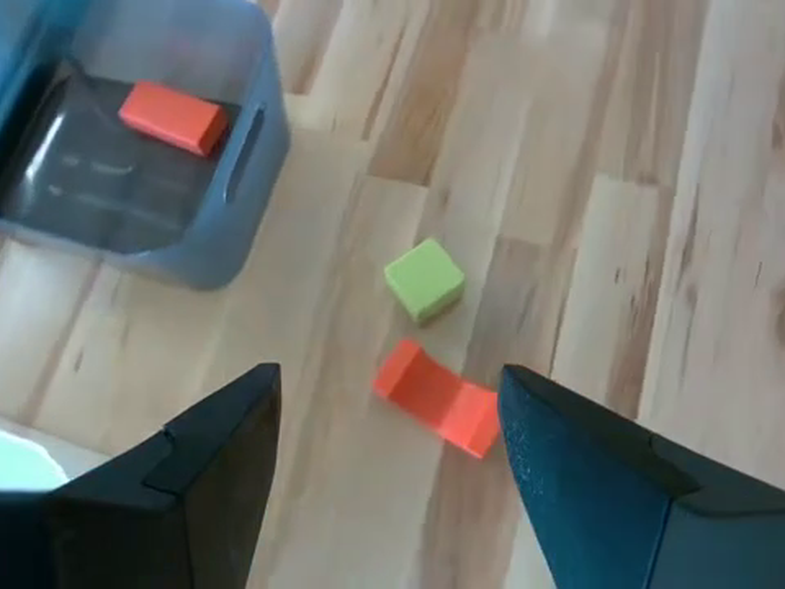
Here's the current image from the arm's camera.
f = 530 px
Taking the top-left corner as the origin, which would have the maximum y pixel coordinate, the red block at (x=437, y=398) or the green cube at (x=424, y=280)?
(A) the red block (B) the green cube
(A)
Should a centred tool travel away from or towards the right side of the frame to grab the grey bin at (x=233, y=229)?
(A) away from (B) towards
(A)
